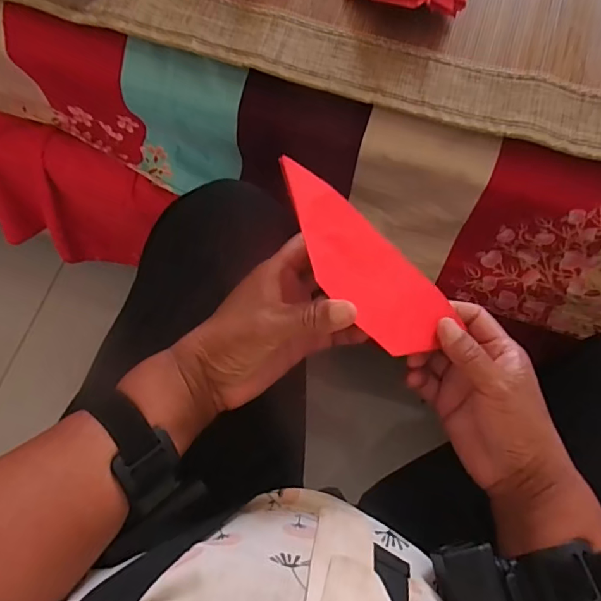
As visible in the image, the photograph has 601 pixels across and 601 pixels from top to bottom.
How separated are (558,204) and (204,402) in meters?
0.323

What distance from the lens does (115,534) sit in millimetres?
287

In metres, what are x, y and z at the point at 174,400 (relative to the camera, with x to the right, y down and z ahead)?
(-0.077, 0.061, 0.301)

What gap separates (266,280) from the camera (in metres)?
0.331

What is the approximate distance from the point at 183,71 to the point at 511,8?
0.284 m

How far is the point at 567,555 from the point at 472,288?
10.01 inches

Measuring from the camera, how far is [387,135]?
1.371 feet

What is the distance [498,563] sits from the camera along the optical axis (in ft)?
0.960

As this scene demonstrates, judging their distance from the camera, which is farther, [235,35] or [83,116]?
[83,116]

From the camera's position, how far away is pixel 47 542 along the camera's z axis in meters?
0.252

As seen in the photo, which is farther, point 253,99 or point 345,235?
point 253,99

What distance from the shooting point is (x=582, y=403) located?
47.8cm

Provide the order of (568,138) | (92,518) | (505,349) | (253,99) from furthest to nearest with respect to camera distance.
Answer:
1. (253,99)
2. (568,138)
3. (505,349)
4. (92,518)

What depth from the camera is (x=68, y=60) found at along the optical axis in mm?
457

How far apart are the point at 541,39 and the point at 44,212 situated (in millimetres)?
540

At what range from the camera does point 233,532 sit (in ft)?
0.948

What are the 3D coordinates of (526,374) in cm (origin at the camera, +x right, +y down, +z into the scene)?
(15.2, 5.0, 33.3)

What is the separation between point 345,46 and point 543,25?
0.554 ft

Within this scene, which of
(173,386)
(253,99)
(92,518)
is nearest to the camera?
(92,518)

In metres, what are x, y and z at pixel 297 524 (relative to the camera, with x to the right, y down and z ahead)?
(-0.002, 0.138, 0.305)

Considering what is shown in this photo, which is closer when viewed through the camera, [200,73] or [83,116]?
[200,73]

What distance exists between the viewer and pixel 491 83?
0.400 meters

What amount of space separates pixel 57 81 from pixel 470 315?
0.446 meters
